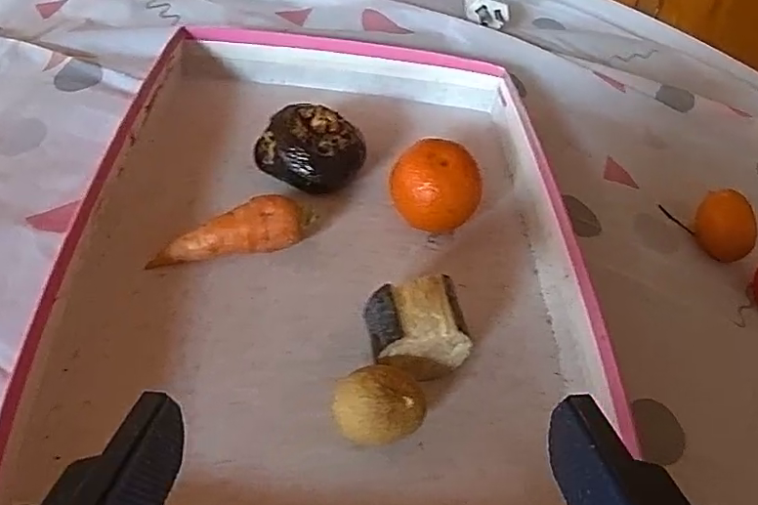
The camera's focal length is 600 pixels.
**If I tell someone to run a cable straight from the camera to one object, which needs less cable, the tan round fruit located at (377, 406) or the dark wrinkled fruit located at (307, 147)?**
the tan round fruit

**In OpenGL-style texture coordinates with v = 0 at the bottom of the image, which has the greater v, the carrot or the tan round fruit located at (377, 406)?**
the carrot

